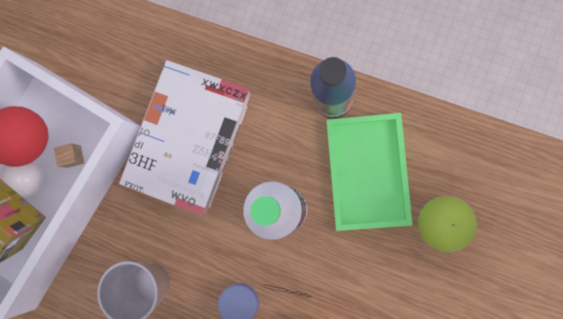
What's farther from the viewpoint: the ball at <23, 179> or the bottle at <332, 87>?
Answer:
Farther: the ball
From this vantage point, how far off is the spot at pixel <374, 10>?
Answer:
Somewhere near 133.8 centimetres.
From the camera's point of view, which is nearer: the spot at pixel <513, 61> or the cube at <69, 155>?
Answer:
The cube at <69, 155> is closer to the camera.
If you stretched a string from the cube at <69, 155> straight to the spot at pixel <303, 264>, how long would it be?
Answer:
I'd say 35.8 centimetres.
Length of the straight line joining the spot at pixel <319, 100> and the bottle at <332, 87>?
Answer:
About 4.1 centimetres, straight-line.
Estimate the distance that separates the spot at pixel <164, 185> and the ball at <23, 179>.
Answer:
I'd say 18.9 centimetres.
